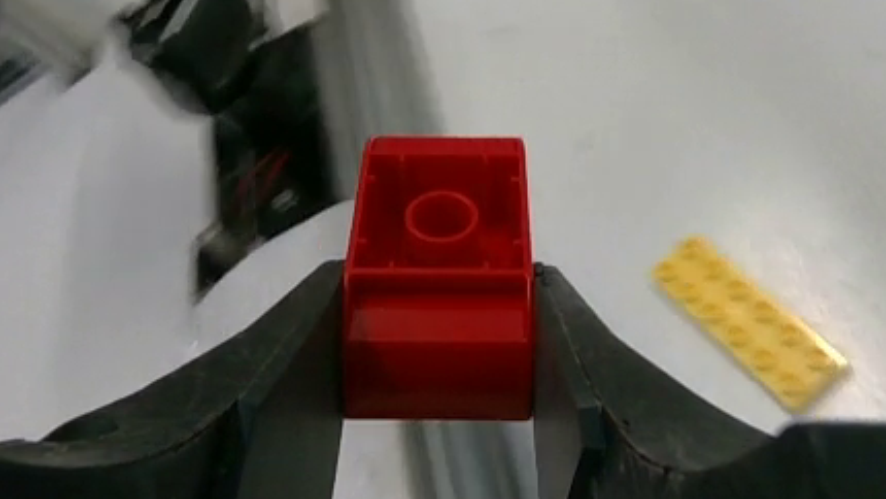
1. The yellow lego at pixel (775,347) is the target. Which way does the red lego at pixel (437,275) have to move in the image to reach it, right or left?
right
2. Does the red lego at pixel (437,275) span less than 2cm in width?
no
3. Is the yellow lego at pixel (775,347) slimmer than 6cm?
yes
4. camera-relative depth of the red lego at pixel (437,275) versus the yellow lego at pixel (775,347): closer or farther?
closer
